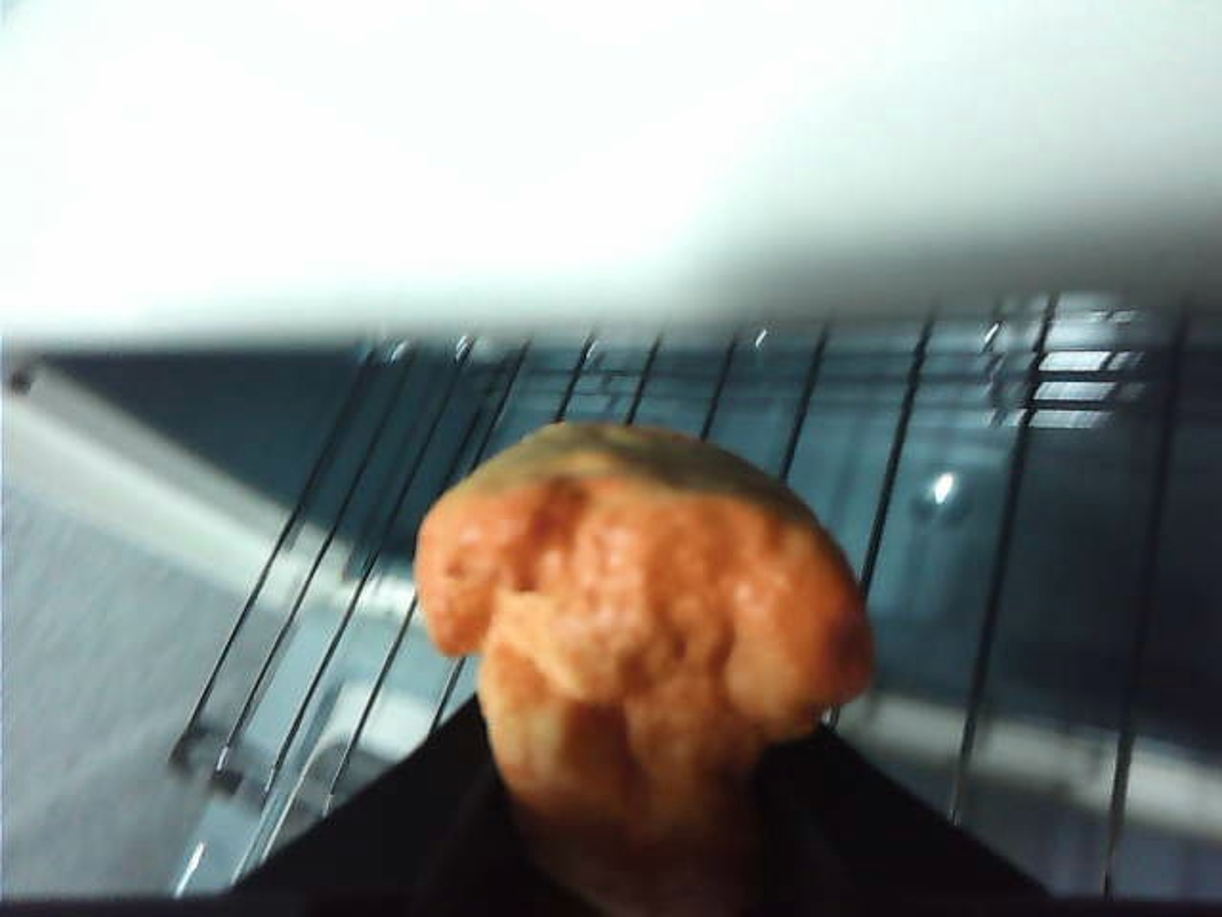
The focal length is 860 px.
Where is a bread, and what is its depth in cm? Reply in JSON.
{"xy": [638, 602], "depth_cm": 7.8}
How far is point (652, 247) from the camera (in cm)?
7.8
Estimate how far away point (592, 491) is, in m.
0.085
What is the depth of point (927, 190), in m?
0.064
